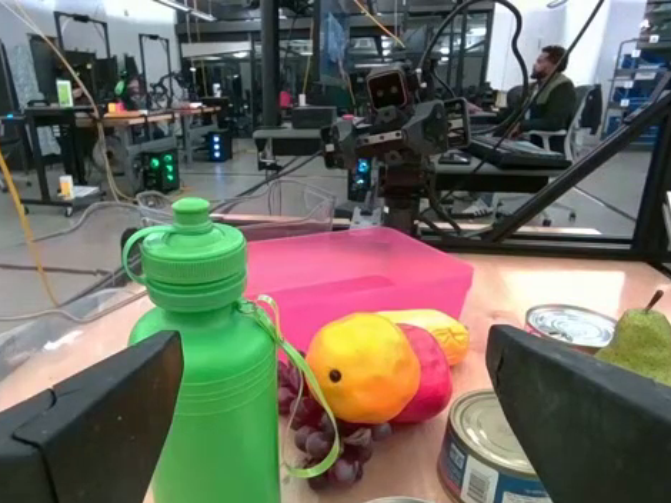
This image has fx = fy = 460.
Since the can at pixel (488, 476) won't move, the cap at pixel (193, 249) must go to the right in the image to meet it.
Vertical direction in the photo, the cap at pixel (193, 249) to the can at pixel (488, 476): down.
